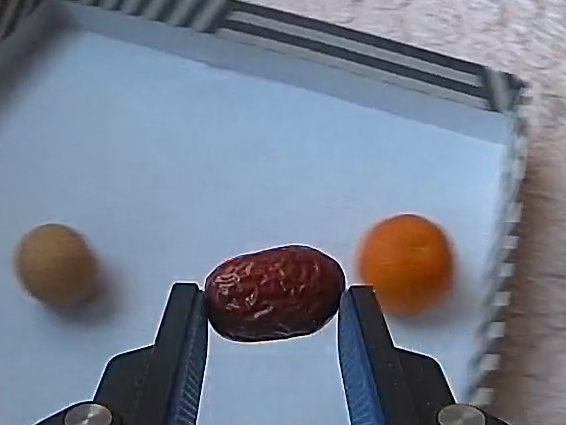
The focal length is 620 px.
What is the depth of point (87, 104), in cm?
25.5
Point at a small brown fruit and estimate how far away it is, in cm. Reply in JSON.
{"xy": [55, 264], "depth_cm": 17.9}
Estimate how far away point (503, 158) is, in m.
0.240
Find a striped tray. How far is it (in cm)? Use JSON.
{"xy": [258, 22], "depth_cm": 25.0}
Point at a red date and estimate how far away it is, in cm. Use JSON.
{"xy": [275, 292], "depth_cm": 11.9}
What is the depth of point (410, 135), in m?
0.250
